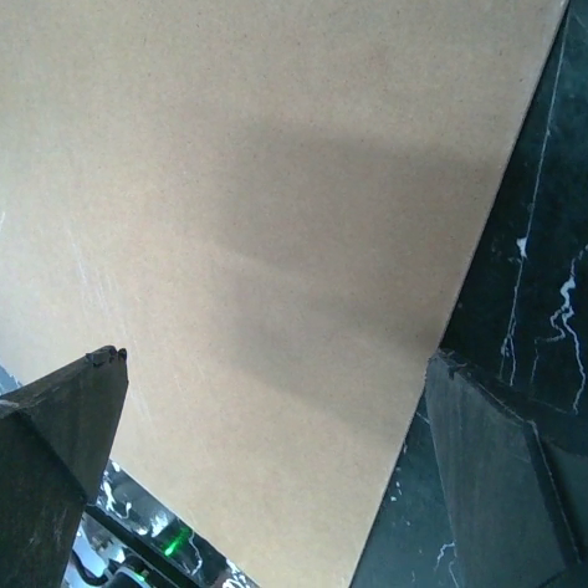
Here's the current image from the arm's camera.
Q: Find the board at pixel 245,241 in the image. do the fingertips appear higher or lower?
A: Lower
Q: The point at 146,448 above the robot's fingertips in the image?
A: No
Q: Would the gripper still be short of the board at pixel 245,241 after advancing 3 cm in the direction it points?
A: Yes
